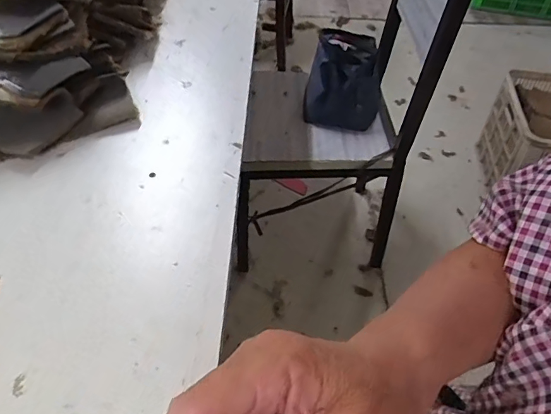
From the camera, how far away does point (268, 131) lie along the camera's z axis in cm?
101.0

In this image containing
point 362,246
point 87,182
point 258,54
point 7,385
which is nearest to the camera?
point 7,385

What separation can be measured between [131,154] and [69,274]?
173mm

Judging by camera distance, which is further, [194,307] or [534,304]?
[194,307]

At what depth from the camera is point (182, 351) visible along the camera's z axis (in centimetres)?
38.4

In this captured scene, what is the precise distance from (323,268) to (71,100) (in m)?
0.880

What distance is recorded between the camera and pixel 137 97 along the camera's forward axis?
63.3 cm

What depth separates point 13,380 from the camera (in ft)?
1.191

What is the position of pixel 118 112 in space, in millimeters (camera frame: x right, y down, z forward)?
(-206, -123, 595)

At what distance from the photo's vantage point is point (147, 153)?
0.553 m

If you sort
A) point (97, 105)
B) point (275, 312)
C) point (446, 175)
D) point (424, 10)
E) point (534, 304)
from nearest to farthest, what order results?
point (534, 304) < point (97, 105) < point (424, 10) < point (275, 312) < point (446, 175)

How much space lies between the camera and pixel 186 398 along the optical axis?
0.575 feet

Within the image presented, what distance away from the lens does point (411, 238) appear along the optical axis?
1392mm

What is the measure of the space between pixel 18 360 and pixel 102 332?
0.066m

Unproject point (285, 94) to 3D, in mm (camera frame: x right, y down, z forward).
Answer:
(25, -290, 1167)

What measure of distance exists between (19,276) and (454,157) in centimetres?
150.8

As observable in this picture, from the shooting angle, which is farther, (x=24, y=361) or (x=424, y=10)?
(x=424, y=10)

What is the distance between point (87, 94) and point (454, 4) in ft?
2.125

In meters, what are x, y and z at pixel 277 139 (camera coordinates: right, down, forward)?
(0.005, -0.150, 1.006)

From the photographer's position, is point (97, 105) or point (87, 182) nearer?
point (87, 182)

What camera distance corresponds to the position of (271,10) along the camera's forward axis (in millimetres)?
2090

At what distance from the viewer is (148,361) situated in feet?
1.237

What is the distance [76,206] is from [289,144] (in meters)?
0.591
